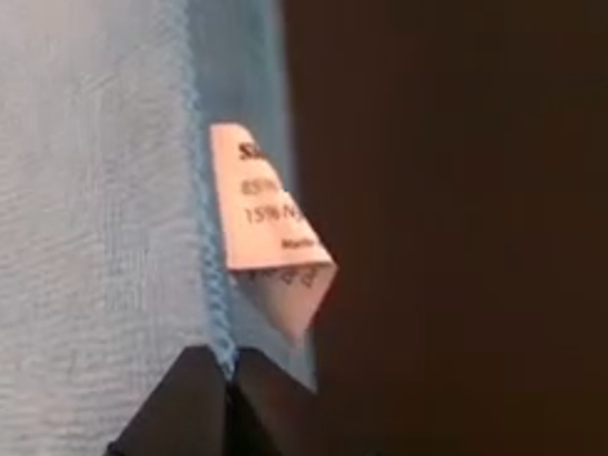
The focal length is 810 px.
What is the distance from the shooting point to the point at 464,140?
17.6 cm

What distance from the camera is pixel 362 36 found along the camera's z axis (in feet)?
0.603

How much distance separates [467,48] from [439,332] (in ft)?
0.206

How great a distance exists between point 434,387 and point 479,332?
0.046 ft

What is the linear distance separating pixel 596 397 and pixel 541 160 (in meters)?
0.048

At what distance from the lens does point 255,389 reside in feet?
0.296

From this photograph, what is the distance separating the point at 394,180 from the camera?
17.3cm

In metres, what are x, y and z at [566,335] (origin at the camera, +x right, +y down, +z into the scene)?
(0.048, 0.020, 0.163)

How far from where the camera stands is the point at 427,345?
0.530ft

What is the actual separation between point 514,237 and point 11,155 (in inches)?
3.98

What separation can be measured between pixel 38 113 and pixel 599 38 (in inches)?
4.66

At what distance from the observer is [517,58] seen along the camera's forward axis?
183 mm

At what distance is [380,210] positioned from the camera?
0.171m

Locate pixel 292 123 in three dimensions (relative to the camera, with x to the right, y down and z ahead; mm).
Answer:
(-3, -22, 176)

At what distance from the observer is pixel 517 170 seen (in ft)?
0.572

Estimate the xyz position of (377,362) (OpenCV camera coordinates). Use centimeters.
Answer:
(1.3, 2.6, 16.0)

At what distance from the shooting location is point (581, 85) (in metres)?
0.181

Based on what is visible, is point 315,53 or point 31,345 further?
point 315,53

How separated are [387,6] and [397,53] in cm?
1.2

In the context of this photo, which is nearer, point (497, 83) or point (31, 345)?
point (31, 345)
